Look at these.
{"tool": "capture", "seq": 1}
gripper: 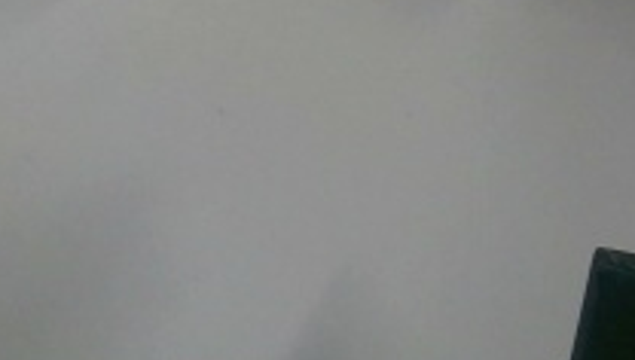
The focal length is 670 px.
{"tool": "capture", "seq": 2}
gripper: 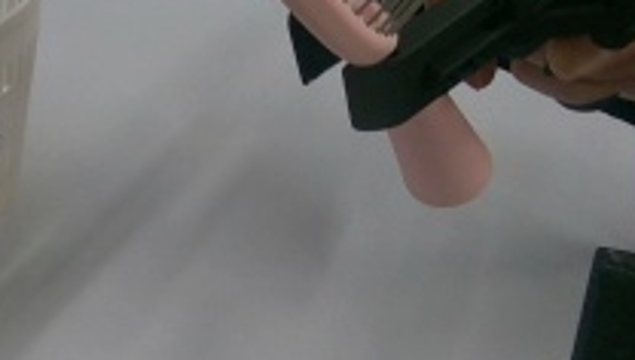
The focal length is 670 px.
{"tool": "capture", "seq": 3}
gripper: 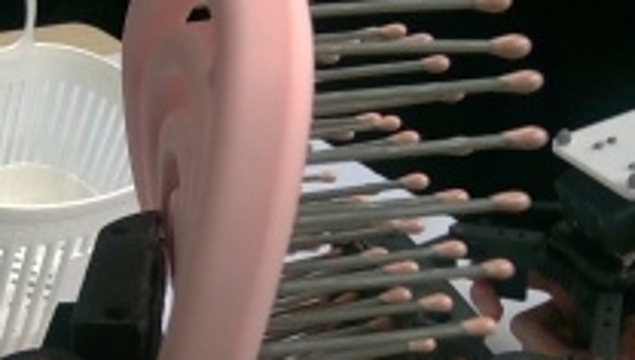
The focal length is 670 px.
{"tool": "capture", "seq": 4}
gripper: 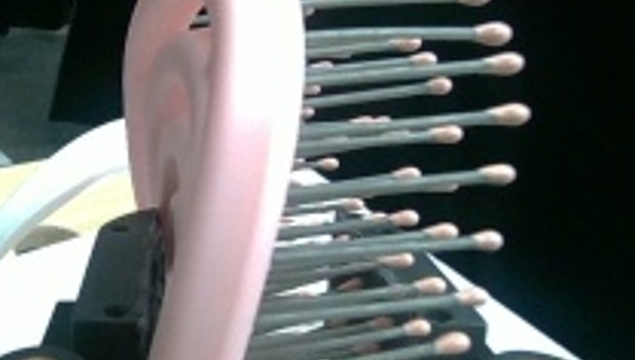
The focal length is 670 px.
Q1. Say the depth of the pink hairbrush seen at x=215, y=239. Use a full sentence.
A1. The distance between the lens and the pink hairbrush seen at x=215, y=239 is 5.8 cm.

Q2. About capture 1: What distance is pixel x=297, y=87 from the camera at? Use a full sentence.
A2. Relative to the camera, pixel x=297, y=87 sits at a depth of 22.0 cm.

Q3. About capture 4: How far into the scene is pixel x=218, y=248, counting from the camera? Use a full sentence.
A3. Relative to the camera, pixel x=218, y=248 sits at a depth of 5.8 cm.

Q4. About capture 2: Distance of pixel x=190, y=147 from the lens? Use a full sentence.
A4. The depth at pixel x=190, y=147 is 34.4 cm.

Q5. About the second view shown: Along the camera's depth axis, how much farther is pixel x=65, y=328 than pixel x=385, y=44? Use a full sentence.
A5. From the viewpoint, pixel x=65, y=328 is farther than pixel x=385, y=44 by approximately 10.0 cm.

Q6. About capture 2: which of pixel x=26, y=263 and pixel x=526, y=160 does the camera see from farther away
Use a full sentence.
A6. Of pixel x=26, y=263 and pixel x=526, y=160, the one farther from the camera is pixel x=526, y=160.

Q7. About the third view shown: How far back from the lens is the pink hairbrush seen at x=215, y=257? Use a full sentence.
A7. The picture puts the pink hairbrush seen at x=215, y=257 at a depth of 5.7 cm.

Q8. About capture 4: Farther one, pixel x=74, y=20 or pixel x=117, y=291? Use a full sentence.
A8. Comparing pixel x=117, y=291 and pixel x=74, y=20, the more distant object is pixel x=74, y=20.

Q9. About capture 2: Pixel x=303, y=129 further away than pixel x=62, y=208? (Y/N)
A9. Y.

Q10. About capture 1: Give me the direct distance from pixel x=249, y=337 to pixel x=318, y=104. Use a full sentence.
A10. From pixel x=249, y=337 to pixel x=318, y=104 it is 8.8 cm.

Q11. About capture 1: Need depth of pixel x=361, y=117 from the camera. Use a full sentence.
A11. The estimated depth of pixel x=361, y=117 from the camera is 21.9 cm.

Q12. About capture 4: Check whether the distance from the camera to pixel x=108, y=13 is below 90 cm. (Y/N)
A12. N.

